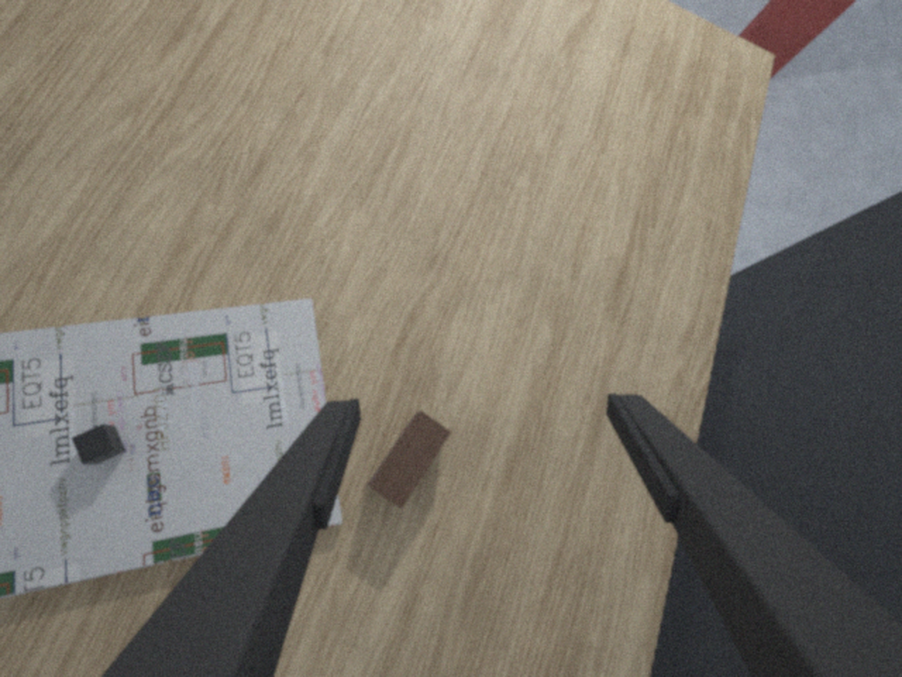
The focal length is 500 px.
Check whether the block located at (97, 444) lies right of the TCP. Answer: no
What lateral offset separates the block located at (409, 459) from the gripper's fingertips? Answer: left 1.4 in
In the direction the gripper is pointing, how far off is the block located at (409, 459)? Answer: roughly 7.0 in
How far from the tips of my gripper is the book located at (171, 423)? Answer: roughly 11.5 in
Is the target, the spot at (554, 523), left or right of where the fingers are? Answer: right
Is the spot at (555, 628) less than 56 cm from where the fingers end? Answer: yes
